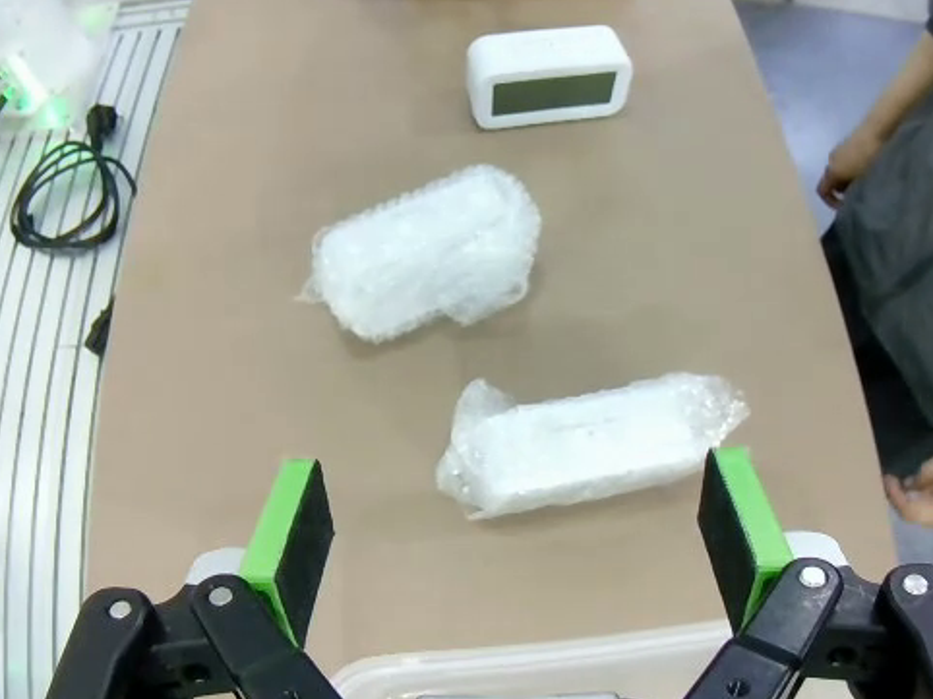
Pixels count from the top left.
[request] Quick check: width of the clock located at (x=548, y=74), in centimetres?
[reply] Roughly 8.1 cm.
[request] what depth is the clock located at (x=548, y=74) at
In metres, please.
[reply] Roughly 0.566 m.
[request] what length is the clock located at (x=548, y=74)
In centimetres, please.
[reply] Roughly 14.1 cm.
